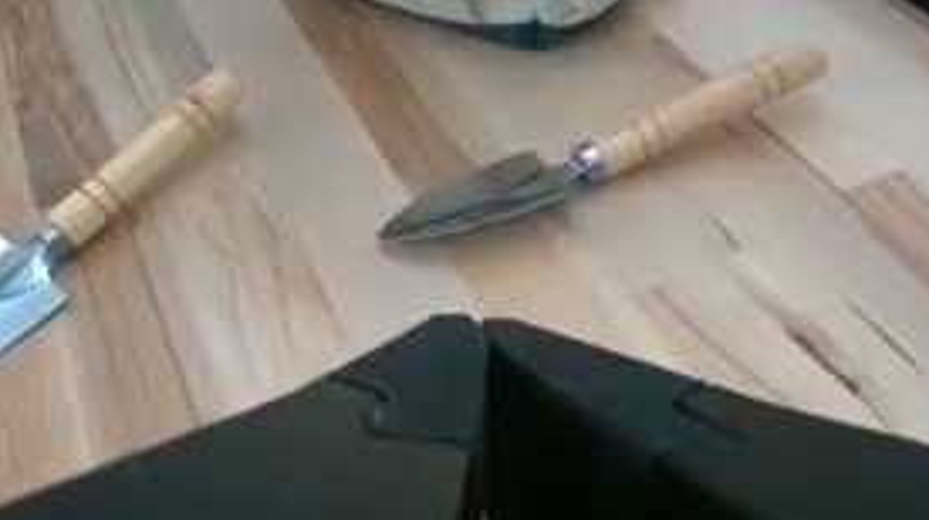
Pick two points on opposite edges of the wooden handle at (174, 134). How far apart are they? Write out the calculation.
Actual size ~ 8.9 cm
Endpoints: (62, 231), (237, 81)
Apparent size = sqrt((237 - 62)**2 + (231 - 81)**2) = 230 px
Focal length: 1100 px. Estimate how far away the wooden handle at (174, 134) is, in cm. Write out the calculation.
Distance from the camera = focal length * actual size / apparent size = 1100 * 8.9 / 230 = 42.6 cm
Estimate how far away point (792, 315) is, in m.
0.340
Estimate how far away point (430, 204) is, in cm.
39.5
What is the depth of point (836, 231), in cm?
36.4
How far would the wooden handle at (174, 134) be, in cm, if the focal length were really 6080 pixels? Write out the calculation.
Distance from the camera = focal length * actual size / apparent size = 6080 * 8.9 / 230 = 235.3 cm
